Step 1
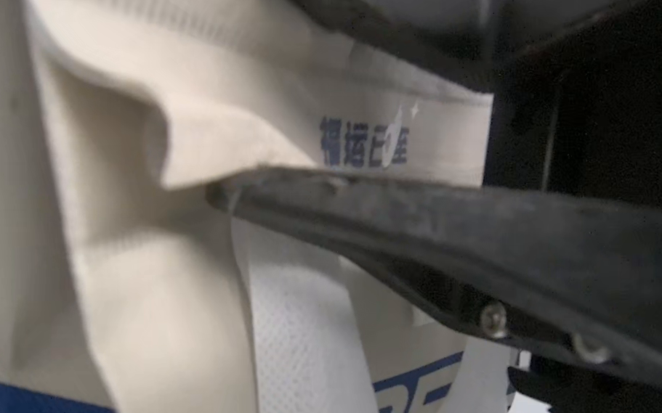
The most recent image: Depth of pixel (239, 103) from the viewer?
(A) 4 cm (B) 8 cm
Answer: (B) 8 cm
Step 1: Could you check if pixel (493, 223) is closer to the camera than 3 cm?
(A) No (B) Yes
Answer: (A) No
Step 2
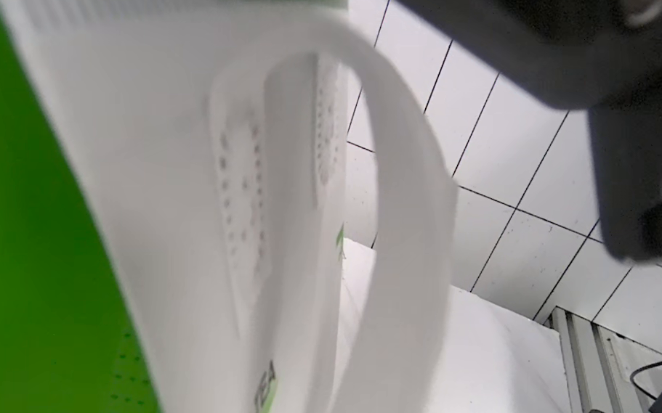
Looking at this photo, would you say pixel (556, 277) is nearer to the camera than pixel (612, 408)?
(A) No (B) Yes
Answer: (A) No
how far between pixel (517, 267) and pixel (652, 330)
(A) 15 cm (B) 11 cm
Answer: (A) 15 cm
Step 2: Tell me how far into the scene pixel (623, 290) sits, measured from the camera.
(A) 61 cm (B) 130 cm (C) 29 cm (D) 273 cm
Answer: (A) 61 cm
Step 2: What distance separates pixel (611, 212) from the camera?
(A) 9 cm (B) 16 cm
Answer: (A) 9 cm
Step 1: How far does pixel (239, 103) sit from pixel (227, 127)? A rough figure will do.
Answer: 1 cm
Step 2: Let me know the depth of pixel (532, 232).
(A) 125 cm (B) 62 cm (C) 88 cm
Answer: (B) 62 cm
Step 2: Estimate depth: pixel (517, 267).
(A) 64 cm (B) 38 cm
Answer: (A) 64 cm
